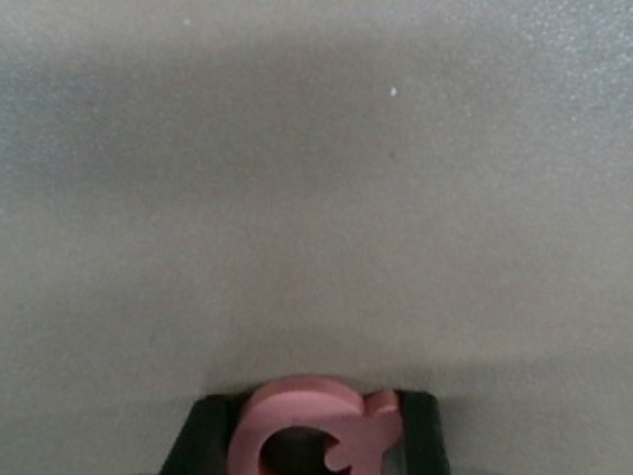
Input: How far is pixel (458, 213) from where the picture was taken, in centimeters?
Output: 14.8 cm
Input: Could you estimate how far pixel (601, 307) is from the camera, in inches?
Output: 5.9 in
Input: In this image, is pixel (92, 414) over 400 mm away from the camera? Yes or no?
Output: no
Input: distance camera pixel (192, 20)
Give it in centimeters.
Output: 14.4 cm
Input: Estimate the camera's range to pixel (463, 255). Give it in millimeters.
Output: 150 mm
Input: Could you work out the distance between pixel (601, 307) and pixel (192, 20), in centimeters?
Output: 10.1 cm
